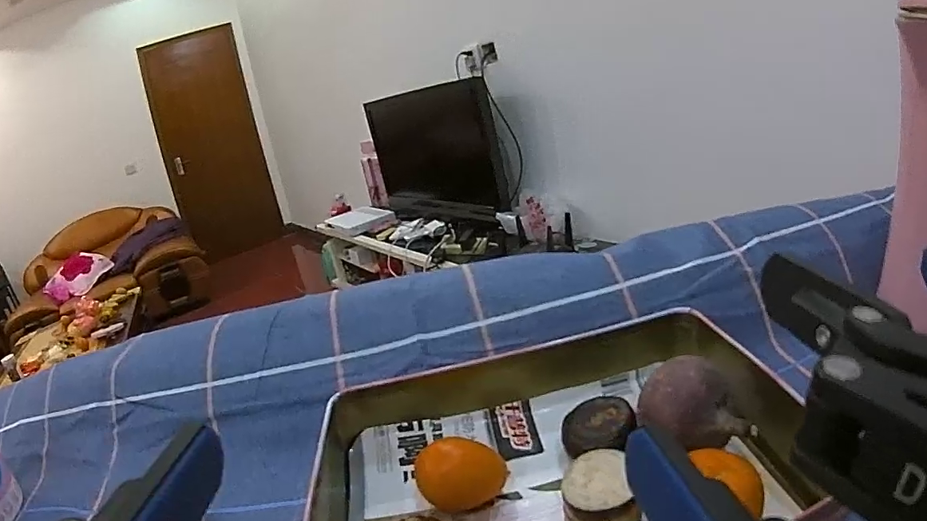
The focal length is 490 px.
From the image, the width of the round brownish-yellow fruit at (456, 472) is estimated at 4.1cm.
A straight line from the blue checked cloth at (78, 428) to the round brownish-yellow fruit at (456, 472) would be 29.7cm long.
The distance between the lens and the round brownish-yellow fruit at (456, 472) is 20.1cm.
